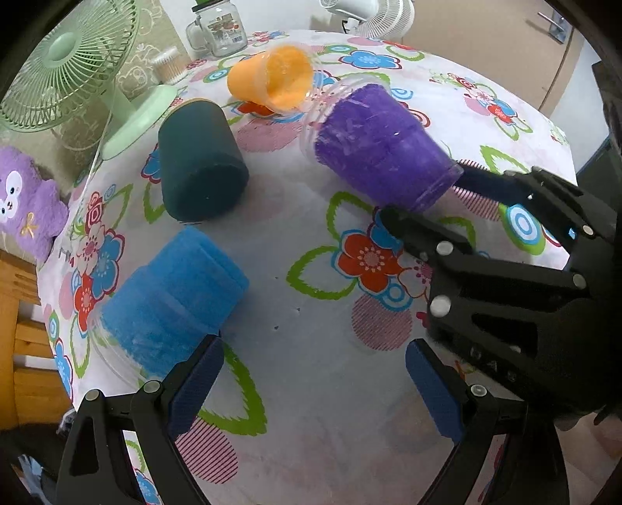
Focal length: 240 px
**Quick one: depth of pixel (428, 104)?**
Depth: 18.5 cm.

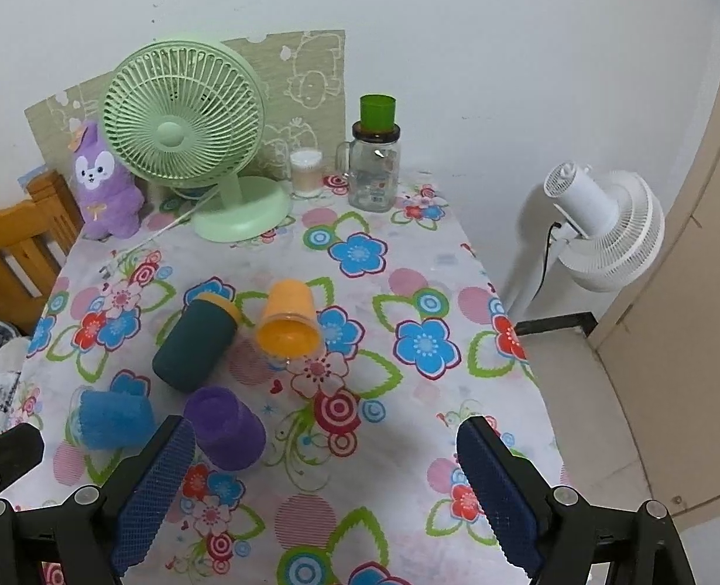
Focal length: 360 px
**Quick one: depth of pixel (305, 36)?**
Depth: 47.2 cm.

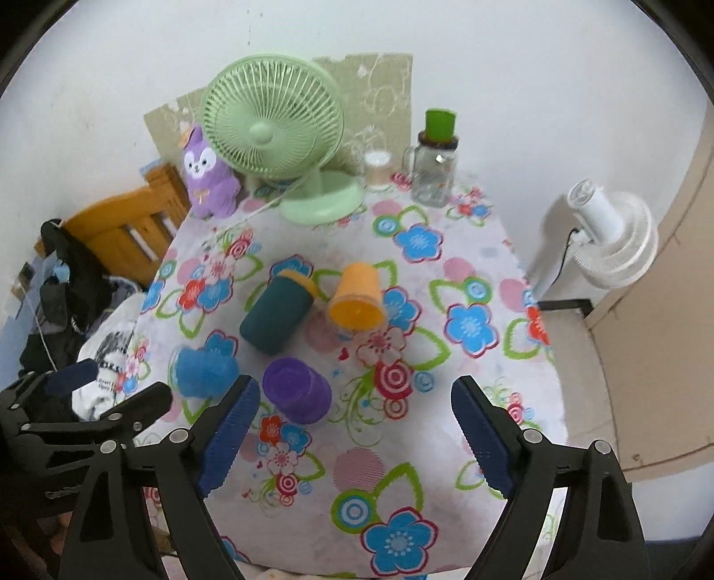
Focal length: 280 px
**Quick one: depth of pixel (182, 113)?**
Depth: 40.6 cm.

